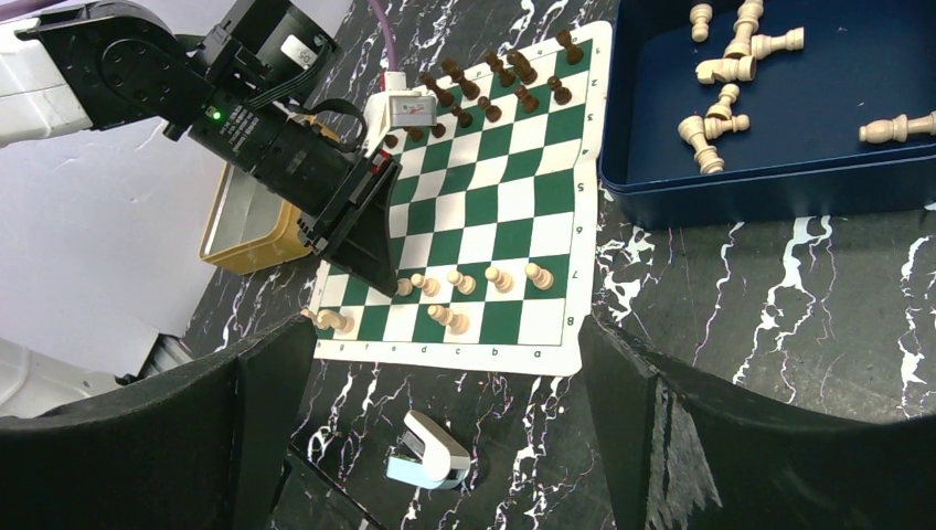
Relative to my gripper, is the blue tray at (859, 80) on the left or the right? Right.
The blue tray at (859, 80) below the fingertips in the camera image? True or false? False.
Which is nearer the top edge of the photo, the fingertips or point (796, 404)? The fingertips are nearer the top of the photo than point (796, 404).
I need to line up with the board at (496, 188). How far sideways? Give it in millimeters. Probably 37 millimetres to the right.
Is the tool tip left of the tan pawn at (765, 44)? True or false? True.
